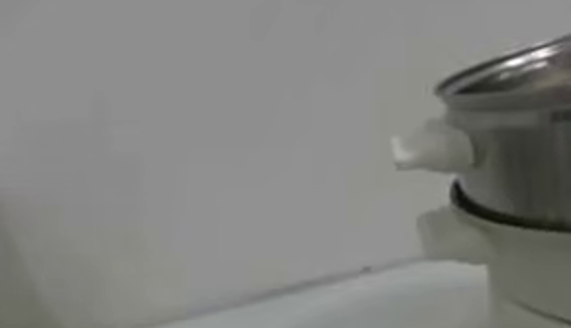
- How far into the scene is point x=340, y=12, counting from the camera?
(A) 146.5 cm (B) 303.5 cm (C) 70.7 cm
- C
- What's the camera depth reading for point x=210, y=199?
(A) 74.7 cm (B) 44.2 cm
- A
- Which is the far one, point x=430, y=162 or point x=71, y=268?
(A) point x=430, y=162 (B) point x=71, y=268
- B
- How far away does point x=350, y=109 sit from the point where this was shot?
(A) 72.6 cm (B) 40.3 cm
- A
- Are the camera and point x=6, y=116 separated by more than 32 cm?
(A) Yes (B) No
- A
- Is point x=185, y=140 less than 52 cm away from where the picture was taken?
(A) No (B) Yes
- A
